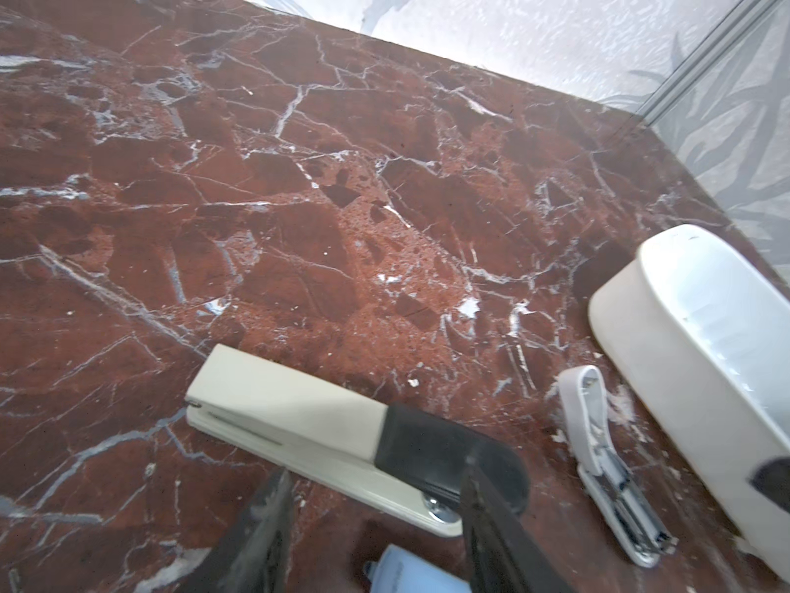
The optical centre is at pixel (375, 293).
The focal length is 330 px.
### Suppose the fingertips of the gripper sit at the origin. Along the camera axes, x right, y down, z forward, where is the stapler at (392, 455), in inches?
0.3, 0.3, 1.4

